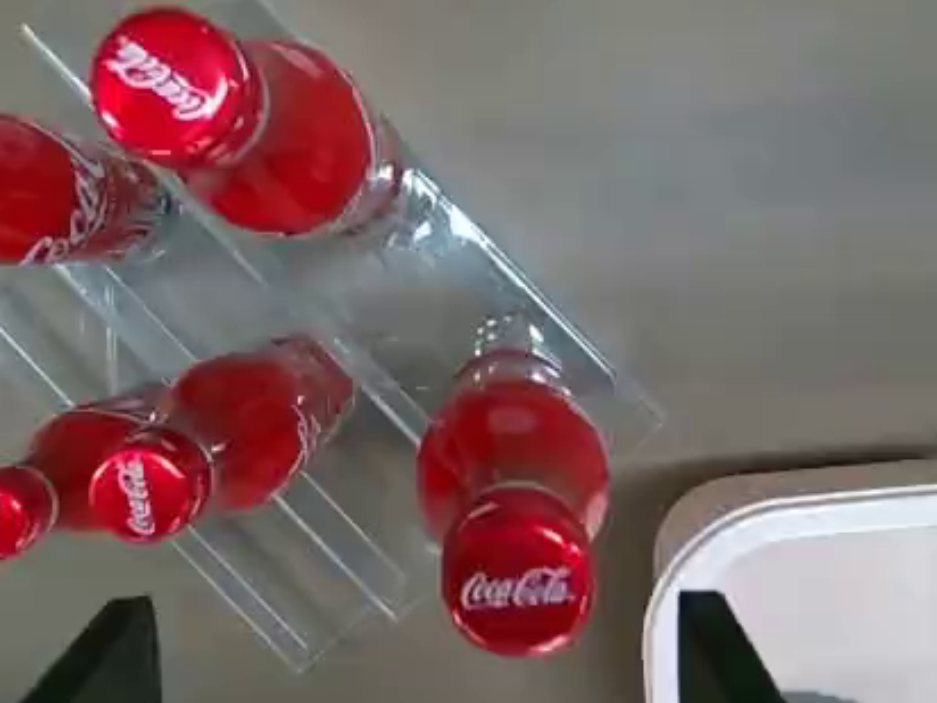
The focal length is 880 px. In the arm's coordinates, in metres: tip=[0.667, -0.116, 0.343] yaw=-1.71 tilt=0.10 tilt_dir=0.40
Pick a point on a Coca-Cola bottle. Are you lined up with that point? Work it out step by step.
Coca-Cola bottle: at (512, 501)
Spot straight below the gripper: (428, 588)
Gap right in the image ≈ 0.015 m
Gap up in the image ≈ 0.014 m
Image right, in the arm's axes = (cos(yaw), sin(yaw)) = (cos(-1.71), sin(-1.71)) = (-0.139, -0.990)
Image up, in the arm's axes = (-sin(yaw), cos(yaw)) = (0.990, -0.139)
Move = gap right × image right + gap up × image up = 0.015 × (-0.139, -0.990) + 0.014 × (0.990, -0.139) = (0.012, -0.017) m
Target = tip + move = (0.667, -0.116) + (0.012, -0.017) = (0.679, -0.133) m
Distance to move = √(0.012² + (-0.017)²) = 0.021 m
Lined up (within 0.02 m)? 0.021 ≥ 0.02, so no
